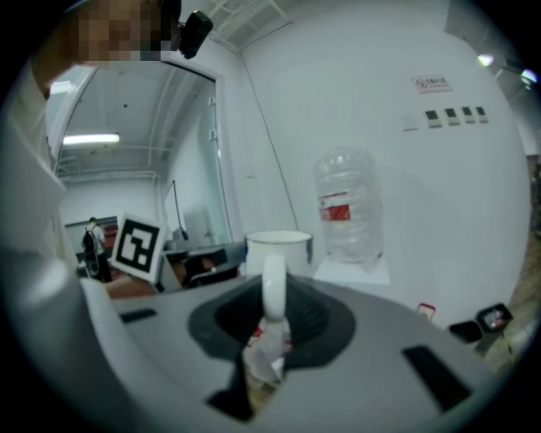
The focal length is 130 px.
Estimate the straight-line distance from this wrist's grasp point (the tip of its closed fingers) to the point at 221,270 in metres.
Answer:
0.079

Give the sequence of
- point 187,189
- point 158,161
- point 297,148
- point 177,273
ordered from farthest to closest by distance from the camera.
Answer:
point 158,161
point 187,189
point 297,148
point 177,273

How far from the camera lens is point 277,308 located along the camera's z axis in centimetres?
9.1

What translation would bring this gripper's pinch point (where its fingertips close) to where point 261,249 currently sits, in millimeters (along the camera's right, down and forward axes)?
(-3, -20, 6)

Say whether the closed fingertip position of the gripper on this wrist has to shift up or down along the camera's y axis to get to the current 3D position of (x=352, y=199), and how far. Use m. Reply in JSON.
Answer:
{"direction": "up", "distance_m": 0.101}

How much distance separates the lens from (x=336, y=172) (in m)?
0.408

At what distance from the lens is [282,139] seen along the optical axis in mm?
763

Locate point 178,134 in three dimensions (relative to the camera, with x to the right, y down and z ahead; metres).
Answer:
(-2.096, -1.747, 2.185)

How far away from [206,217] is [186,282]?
1455 mm

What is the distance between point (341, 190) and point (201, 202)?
1561 millimetres

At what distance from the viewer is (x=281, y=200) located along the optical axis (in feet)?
2.705

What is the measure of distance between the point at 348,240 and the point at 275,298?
0.412m

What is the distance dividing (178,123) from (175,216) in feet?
7.915

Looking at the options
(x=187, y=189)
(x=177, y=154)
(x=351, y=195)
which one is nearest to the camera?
(x=351, y=195)

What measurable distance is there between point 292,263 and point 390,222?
656 millimetres

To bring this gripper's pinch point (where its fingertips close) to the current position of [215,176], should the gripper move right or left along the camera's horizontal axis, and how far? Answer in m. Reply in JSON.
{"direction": "left", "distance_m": 0.365}

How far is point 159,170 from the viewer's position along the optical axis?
2.902 metres

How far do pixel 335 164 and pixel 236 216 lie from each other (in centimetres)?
60.4

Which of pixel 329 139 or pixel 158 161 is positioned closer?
pixel 329 139

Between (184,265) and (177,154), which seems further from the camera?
(177,154)

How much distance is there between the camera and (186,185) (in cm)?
189.9

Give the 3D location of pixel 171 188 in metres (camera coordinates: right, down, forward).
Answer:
(-1.359, -0.337, 1.419)

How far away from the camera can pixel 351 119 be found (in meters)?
0.514

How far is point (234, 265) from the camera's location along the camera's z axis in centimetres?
16.3

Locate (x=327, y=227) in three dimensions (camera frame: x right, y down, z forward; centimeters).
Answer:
(21.3, 5.4, 47.5)

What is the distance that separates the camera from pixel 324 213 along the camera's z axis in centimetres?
48.4

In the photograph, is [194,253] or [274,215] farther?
[274,215]
